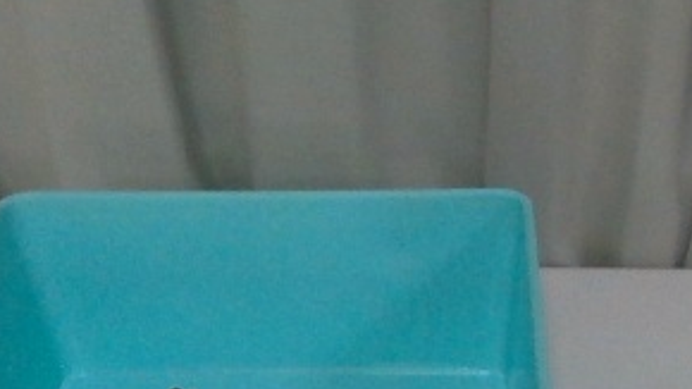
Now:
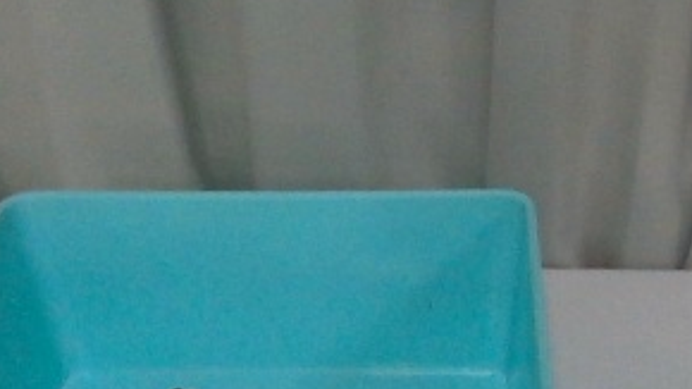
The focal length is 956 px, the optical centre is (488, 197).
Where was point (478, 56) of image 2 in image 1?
[476, 54]
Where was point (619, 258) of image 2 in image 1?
[618, 257]
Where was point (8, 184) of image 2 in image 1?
[5, 185]
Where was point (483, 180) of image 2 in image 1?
[481, 179]
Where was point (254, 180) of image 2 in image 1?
[251, 180]
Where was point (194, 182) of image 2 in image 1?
[191, 182]
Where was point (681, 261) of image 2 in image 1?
[680, 259]
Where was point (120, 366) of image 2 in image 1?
[118, 366]
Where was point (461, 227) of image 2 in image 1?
[459, 227]
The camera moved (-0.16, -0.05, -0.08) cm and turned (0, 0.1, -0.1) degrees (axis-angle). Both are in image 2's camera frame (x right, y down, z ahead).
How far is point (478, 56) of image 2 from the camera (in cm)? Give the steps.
Same point in image 1: (476, 54)
Lens distortion: small
Corrected for the turn = (476, 54) rotated by (0, -0.1, 0.1) degrees = (475, 54)
Disparity in x = 475 - 478 = -3 px, too small to triangulate
Estimated depth: about 46.9 cm
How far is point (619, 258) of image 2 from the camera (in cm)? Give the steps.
Same point in image 1: (618, 257)
Lens distortion: small
Corrected for the turn = (618, 257) rotated by (0, -0.1, 0.1) degrees = (616, 257)
Disparity in x = 616 - 619 = -3 px, too small to triangulate
Estimated depth: about 54.7 cm
